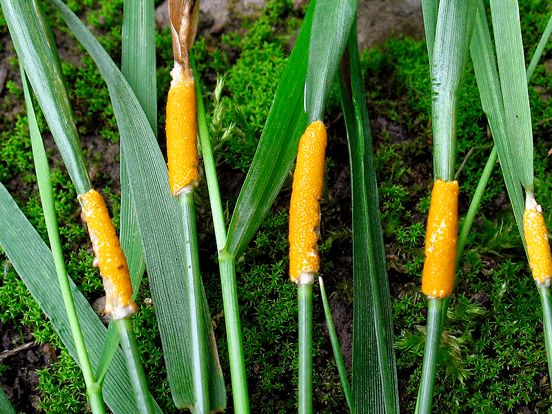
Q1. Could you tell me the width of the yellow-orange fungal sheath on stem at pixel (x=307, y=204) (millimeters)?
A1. 6 millimeters

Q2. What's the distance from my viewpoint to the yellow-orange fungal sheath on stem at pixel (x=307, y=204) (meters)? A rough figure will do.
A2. 0.14 meters

